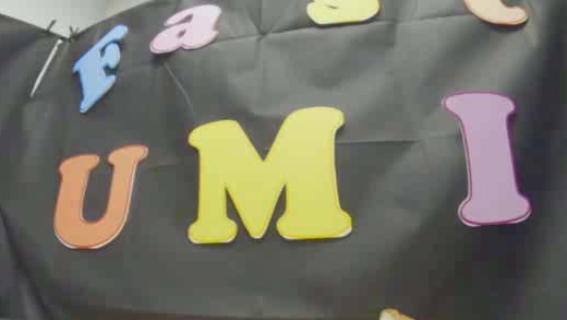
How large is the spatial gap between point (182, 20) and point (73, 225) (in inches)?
30.50

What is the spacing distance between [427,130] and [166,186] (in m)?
0.57

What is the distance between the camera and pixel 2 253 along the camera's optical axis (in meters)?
0.85

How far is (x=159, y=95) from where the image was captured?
0.93 meters

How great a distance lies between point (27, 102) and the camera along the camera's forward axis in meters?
1.12

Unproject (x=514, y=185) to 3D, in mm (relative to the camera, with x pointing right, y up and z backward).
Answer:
(423, -19, -574)

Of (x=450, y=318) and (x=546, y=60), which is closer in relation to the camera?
(x=450, y=318)

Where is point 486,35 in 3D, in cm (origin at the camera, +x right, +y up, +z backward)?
(45.5, 37.6, -71.3)

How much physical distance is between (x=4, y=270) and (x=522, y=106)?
144.8 cm

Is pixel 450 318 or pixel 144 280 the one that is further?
pixel 144 280

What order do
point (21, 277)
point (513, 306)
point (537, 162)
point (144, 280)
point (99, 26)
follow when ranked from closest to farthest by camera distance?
point (513, 306)
point (537, 162)
point (144, 280)
point (21, 277)
point (99, 26)

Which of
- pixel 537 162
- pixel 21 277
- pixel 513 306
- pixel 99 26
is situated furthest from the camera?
pixel 99 26

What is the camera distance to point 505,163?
0.59 metres

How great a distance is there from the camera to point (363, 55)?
81.4 centimetres

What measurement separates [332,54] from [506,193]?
0.52m

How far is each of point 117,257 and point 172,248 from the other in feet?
0.53

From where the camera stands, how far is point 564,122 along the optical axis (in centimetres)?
58.7

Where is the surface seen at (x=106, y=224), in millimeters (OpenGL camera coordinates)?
(-435, -151, -799)

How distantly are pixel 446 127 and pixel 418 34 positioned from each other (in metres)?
0.31

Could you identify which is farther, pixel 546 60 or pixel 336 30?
pixel 336 30

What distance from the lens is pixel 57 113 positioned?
1035 millimetres

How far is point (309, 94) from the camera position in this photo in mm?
796

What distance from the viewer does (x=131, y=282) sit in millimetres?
720
